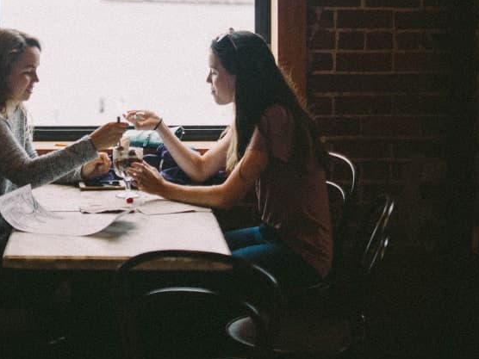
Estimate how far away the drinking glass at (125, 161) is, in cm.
318.6
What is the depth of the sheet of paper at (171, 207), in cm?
304.1
